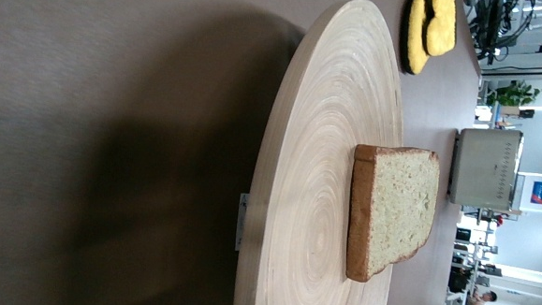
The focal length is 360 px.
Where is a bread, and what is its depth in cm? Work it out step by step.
Location: (396, 211)
Edge pixels: (388, 265), (397, 147)
Apparent span = √((397 − 388)² + (265 − 147)²) = 118 px
Actual span ≈ 10.5 cm
Depth = focal length × actual span / apparent span = 360 × 10.5 / 118 = 32.0 cm
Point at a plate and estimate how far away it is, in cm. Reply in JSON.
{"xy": [314, 206], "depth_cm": 24.0}
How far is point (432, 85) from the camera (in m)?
0.670
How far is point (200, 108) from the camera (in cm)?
17.4
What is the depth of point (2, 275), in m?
0.111
